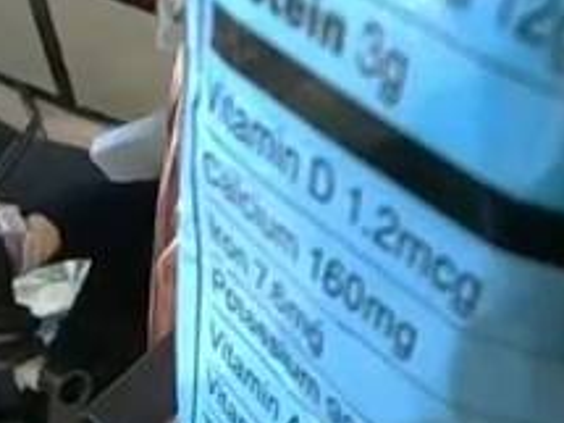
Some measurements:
### Depth reading at the printed nutrition panel near 491,193? Measure in cm.
The printed nutrition panel near 491,193 sits 5.3 centimetres from the camera.

### What's the depth to the spot at pixel 237,390? Measure in cm.
The depth at the spot at pixel 237,390 is 7.3 centimetres.

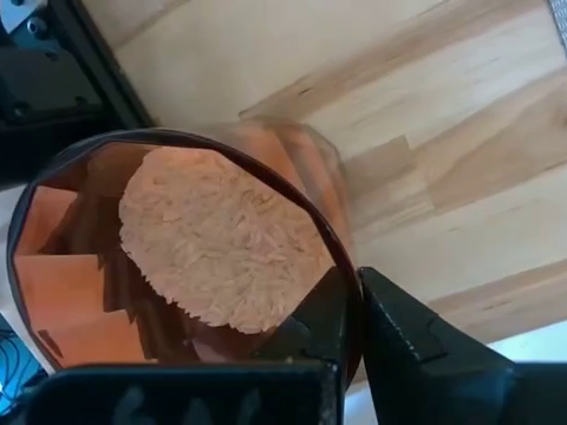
### Depth reading at the spot at pixel 155,121? Measure in cm.
The spot at pixel 155,121 sits 20.0 centimetres from the camera.

### What's the depth to the spot at pixel 369,28? Measure in cm.
The depth at the spot at pixel 369,28 is 15.7 centimetres.

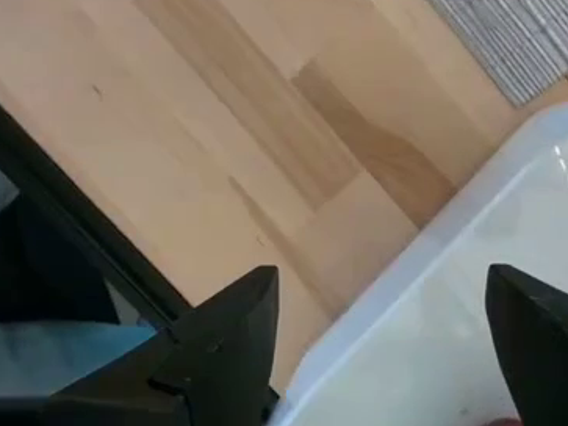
### Depth reading at the spot at pixel 543,133? Measure in cm.
The spot at pixel 543,133 sits 17.2 centimetres from the camera.

### What's the depth to the spot at pixel 362,397? Measure in cm.
The depth at the spot at pixel 362,397 is 22.6 centimetres.

